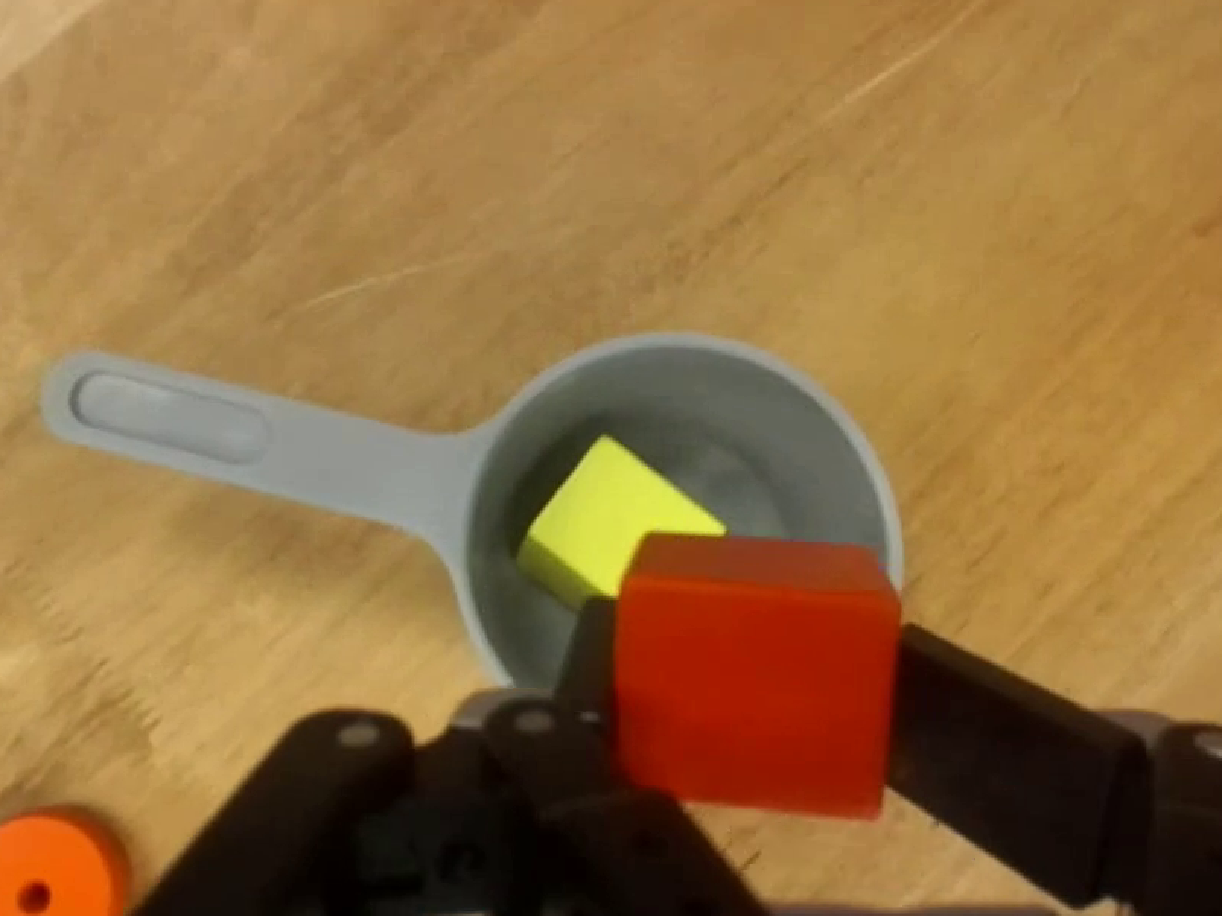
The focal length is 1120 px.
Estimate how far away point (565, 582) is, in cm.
25.2
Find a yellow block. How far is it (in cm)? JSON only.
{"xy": [614, 516], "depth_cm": 23.7}
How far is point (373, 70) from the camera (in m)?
0.289
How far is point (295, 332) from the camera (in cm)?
28.0
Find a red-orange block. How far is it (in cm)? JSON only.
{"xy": [755, 697], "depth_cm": 13.6}
